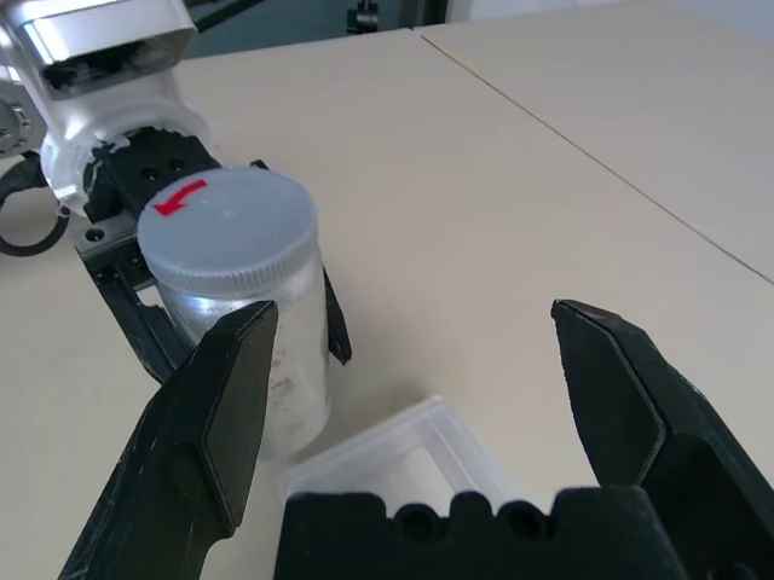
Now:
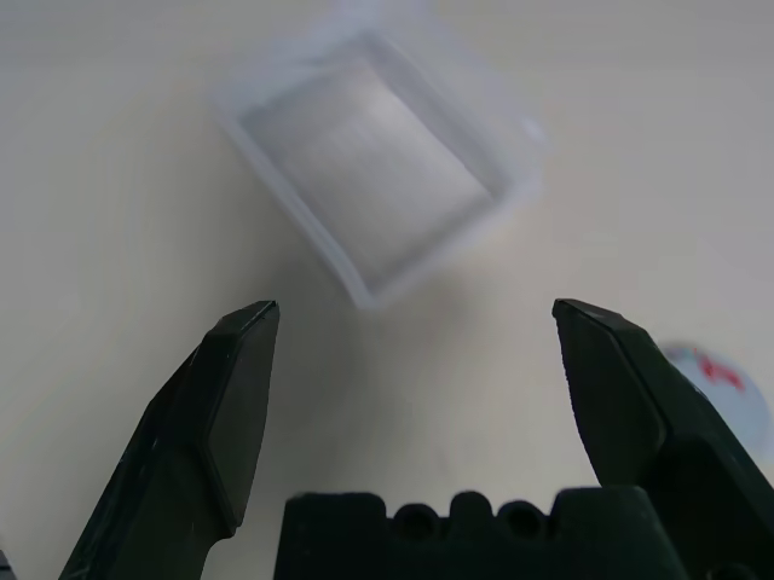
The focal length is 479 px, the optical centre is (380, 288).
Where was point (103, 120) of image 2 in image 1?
hidden
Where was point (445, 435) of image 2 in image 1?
out of view
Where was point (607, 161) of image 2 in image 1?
hidden
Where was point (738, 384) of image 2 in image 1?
out of view
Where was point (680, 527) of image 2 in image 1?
on the gripper
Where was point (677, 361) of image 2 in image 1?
out of view
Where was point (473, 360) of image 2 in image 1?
out of view
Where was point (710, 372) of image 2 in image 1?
out of view
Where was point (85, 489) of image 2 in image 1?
out of view
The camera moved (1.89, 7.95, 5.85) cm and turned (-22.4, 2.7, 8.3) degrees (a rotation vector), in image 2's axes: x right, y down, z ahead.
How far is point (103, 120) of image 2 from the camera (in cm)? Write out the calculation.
Same point in image 1: hidden, so can't triangulate
Depth ≈ 25.0 cm
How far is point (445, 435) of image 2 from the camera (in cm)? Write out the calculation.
Same point in image 1: out of view, so can't triangulate
Depth ≈ 19.8 cm
